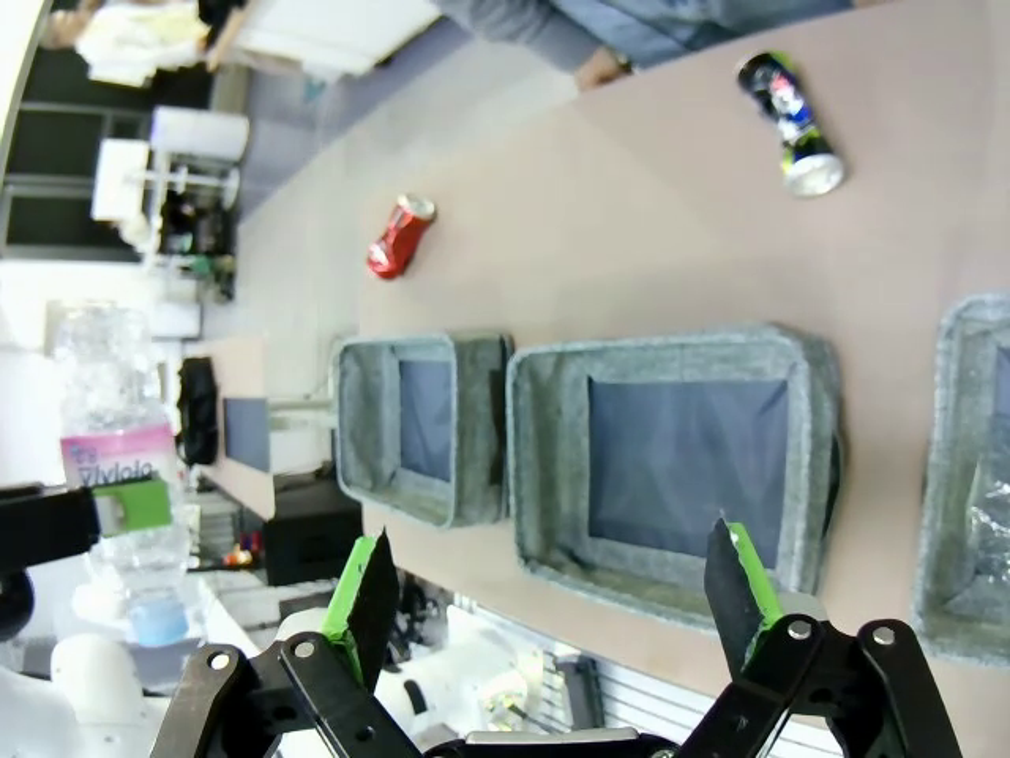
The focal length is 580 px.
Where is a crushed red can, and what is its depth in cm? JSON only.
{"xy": [390, 253], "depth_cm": 78.1}
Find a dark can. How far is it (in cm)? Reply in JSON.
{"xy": [811, 166], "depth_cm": 34.9}
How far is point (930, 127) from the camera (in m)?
0.309
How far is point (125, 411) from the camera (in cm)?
22.9
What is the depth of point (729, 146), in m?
0.445
